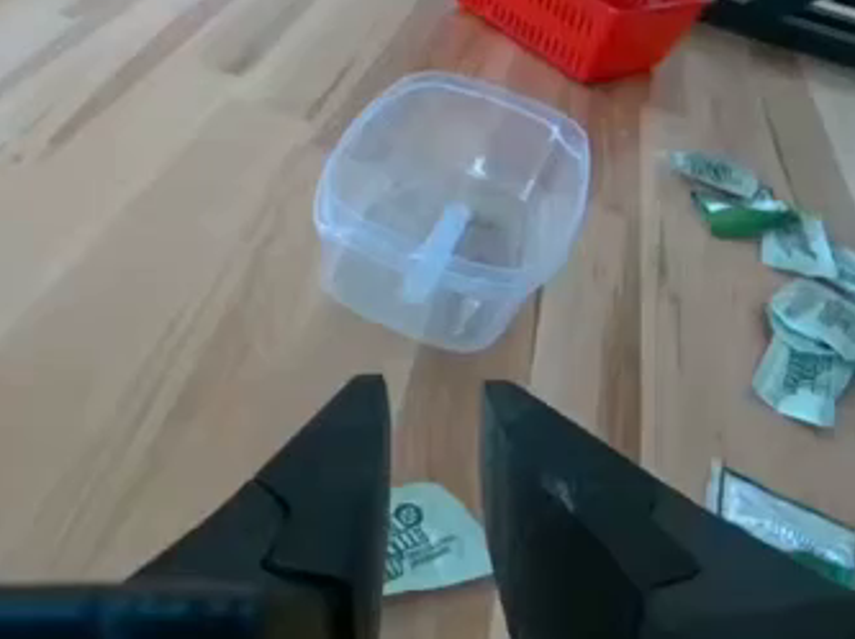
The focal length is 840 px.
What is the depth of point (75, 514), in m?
0.24
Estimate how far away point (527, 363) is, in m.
0.32
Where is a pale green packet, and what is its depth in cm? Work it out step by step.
Pixel: (440, 558)
Edge pixels: (427, 484), (439, 586)
Size in the image = sqrt((439 - 427)**2 + (586 - 484)**2) = 103 px
True size ~ 3.3 cm
Distance = focal length * true size / size in the image = 840 * 3.3 / 103 = 26.9 cm
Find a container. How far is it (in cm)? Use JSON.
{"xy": [455, 173], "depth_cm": 42.1}
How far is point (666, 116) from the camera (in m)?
0.52
